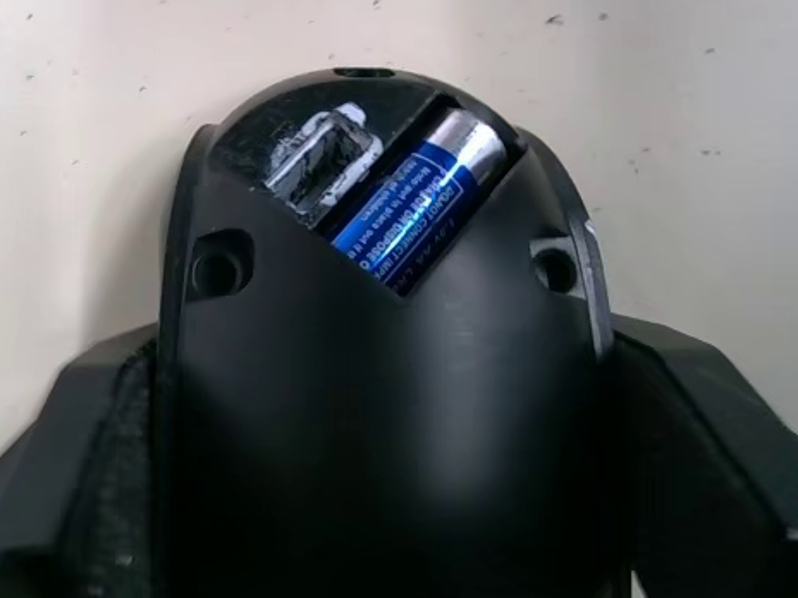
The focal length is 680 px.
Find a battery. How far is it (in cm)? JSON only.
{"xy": [417, 212], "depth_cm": 8.7}
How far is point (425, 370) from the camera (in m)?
0.079
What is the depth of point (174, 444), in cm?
7.9
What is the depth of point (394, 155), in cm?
9.1
